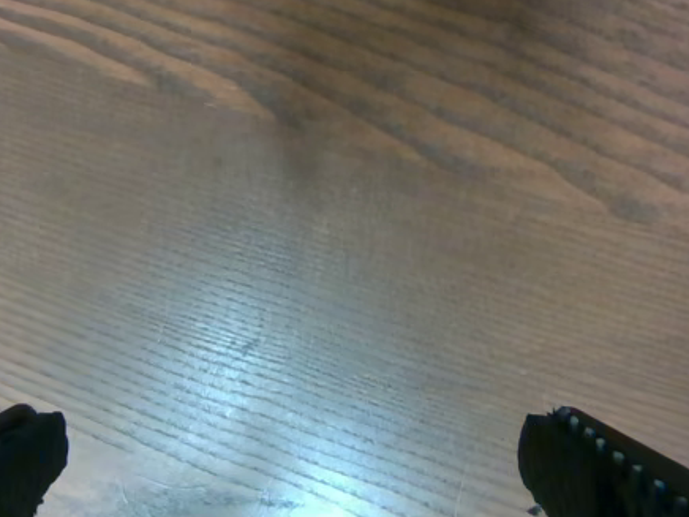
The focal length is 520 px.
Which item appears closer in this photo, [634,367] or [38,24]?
[38,24]

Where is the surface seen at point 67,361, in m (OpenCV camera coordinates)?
(-0.142, 0.053, 0.249)

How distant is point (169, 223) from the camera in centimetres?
24.3

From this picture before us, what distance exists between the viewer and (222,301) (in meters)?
0.249

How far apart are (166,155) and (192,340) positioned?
0.092 metres

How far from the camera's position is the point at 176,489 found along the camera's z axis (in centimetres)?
26.0

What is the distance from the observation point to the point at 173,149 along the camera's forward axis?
0.784 ft

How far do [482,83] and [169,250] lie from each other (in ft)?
0.549

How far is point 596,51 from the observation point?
0.794 feet

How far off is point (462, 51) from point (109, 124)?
169 millimetres

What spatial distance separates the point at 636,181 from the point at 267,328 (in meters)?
0.186

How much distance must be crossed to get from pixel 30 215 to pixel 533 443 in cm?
24.4

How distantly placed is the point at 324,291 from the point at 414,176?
0.228 ft

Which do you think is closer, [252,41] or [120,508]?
[252,41]

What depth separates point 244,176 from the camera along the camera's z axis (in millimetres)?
242

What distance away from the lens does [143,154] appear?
0.783 ft

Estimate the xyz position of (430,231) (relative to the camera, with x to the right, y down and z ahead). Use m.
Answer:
(0.040, -0.013, 0.249)

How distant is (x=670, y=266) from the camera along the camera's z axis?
0.837 ft

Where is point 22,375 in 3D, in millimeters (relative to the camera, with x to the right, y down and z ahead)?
(-166, 60, 249)

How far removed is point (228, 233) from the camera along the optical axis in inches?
9.64
